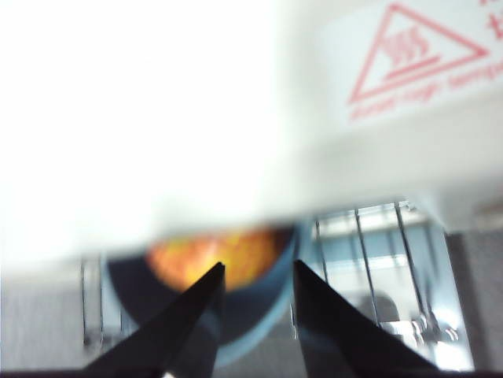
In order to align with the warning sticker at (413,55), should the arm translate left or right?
right
